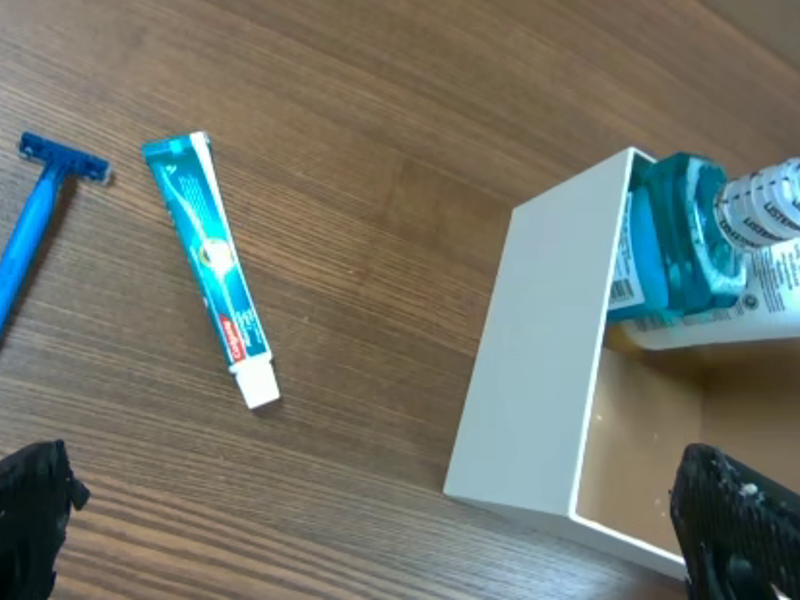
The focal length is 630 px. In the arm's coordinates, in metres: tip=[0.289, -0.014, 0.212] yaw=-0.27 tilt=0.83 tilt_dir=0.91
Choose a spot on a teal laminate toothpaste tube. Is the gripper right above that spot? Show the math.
Teal laminate toothpaste tube: at (177, 155)
Spot straight below the gripper: (183, 453)
Offset right in the image ≈ -0.019 m
Offset up in the image ≈ 0.144 m
Image right, in the arm's axes = (cos(yaw), sin(yaw)) = (cos(-0.27), sin(-0.27)) = (0.964, -0.267)
Image up, in the arm's axes = (-sin(yaw), cos(yaw)) = (0.267, 0.964)
Move = offset right * image right + offset up * image up = -0.019 * (0.964, -0.267) + 0.144 * (0.267, 0.964) = (0.020, 0.144) m
Target = tip + move = (0.289, -0.014) + (0.020, 0.144) = (0.309, 0.130) m
Length of the move = sqrt(0.020^2 + 0.144^2) = 0.145 m
Lined up (within 0.02 m)? 0.145 >= 0.02, so no
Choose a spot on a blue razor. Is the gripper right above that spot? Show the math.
Blue razor: at (66, 161)
Spot straight below the gripper: (183, 453)
Offset right in the image ≈ -0.068 m
Offset up in the image ≈ 0.131 m
Image right, in the arm's axes = (cos(yaw), sin(yaw)) = (cos(-0.27), sin(-0.27)) = (0.964, -0.267)
Image up, in the arm's axes = (-sin(yaw), cos(yaw)) = (0.267, 0.964)
Move = offset right * image right + offset up * image up = -0.068 * (0.964, -0.267) + 0.131 * (0.267, 0.964) = (-0.031, 0.144) m
Target = tip + move = (0.289, -0.014) + (-0.031, 0.144) = (0.258, 0.130) m
Length of the move = sqrt((-0.031)^2 + 0.144^2) = 0.147 m
Lined up (within 0.02 m)? 0.147 >= 0.02, so no
